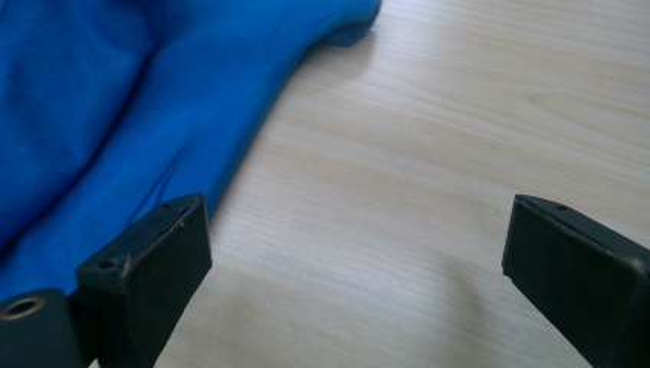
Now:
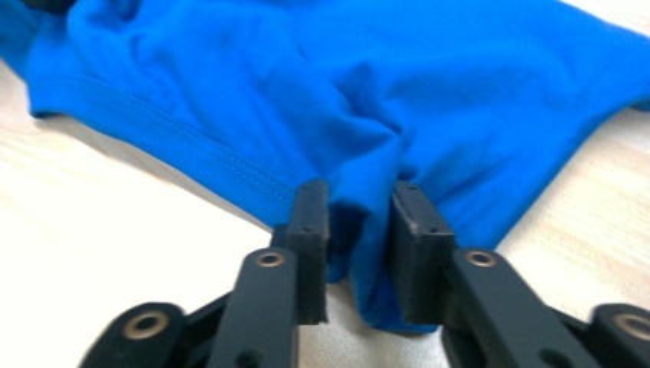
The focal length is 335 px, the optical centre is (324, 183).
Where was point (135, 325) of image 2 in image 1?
on the gripper
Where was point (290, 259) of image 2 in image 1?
on the gripper
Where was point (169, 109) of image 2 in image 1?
out of view
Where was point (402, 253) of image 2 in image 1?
on the gripper
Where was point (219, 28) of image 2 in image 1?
out of view
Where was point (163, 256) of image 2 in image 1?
out of view
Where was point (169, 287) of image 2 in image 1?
out of view
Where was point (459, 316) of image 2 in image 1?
on the gripper
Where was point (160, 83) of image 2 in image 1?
out of view
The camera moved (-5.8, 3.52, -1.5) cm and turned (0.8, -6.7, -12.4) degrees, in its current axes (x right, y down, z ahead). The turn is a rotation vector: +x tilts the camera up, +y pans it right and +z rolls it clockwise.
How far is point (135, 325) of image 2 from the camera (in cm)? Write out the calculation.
Match in image 1: it moves with the camera, so can't triangulate
Estimated depth ~ 5.5 cm
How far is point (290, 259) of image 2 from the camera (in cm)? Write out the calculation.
Match in image 1: it moves with the camera, so can't triangulate
Estimated depth ~ 6.7 cm
